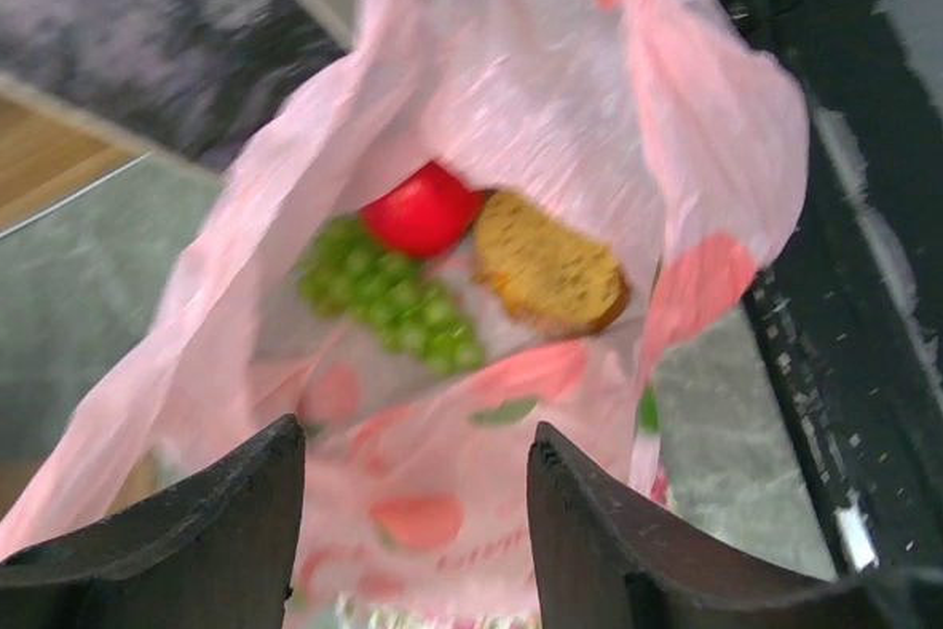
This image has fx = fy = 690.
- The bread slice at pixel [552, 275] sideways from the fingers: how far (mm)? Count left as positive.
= -68
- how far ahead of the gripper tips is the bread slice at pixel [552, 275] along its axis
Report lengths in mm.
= 215
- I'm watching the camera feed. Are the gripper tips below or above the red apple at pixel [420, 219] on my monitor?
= below
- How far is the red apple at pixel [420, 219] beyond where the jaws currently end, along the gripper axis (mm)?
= 250
